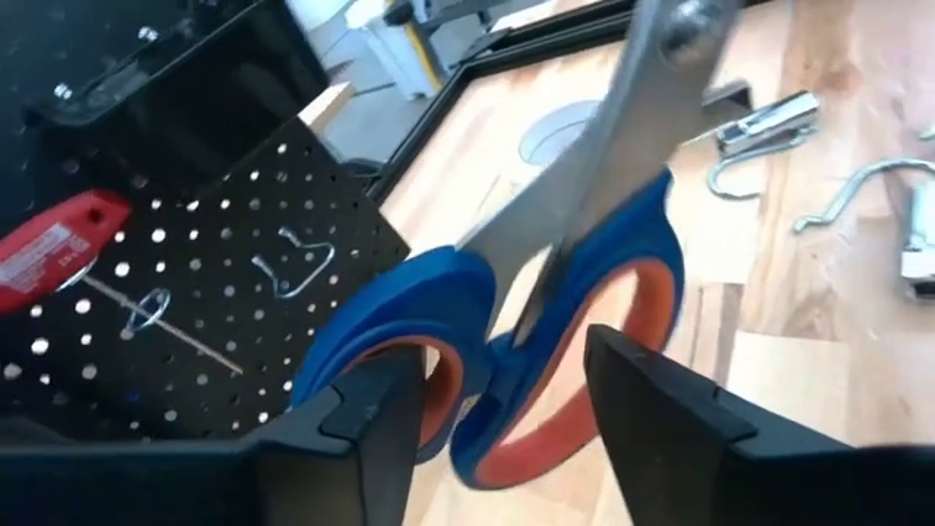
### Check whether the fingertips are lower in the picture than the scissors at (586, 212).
Yes.

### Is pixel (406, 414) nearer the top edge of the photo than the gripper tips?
No.

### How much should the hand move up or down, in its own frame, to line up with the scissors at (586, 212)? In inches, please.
Looks like 1.2 inches up.

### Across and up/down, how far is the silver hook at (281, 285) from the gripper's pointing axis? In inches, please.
Shift 5.4 inches left and 2.5 inches down.

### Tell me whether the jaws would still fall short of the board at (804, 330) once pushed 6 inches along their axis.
no

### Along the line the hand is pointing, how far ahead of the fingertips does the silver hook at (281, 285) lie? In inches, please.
About 7.7 inches, forward only.

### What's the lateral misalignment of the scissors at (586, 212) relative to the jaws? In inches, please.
Close to 0.6 inches right.

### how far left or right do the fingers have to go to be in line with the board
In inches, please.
5.8 inches right, approximately.

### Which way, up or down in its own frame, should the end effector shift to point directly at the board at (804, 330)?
Move down.

